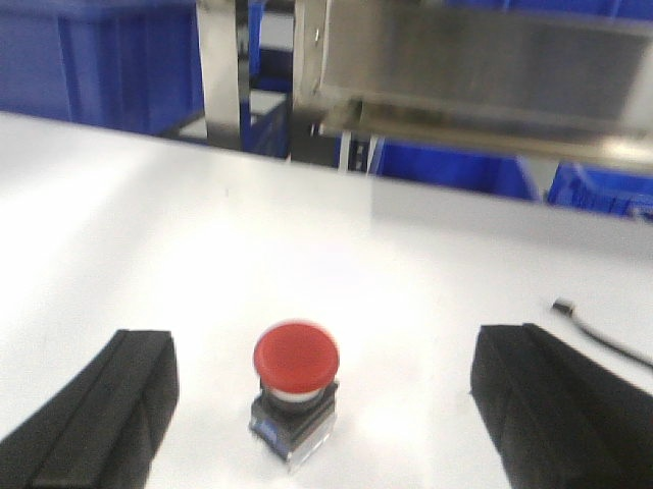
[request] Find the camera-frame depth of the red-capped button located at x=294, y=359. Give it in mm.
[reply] Approximately 204 mm
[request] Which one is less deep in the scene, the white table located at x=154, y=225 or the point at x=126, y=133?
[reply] The white table located at x=154, y=225
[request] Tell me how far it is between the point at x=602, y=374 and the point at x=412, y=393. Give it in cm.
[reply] Approximately 19.8 cm
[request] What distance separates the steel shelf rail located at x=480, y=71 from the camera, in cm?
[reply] Approximately 34.3 cm
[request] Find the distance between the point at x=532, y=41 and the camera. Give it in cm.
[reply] Approximately 32.9 cm
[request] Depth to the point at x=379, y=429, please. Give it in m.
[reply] Approximately 0.258 m
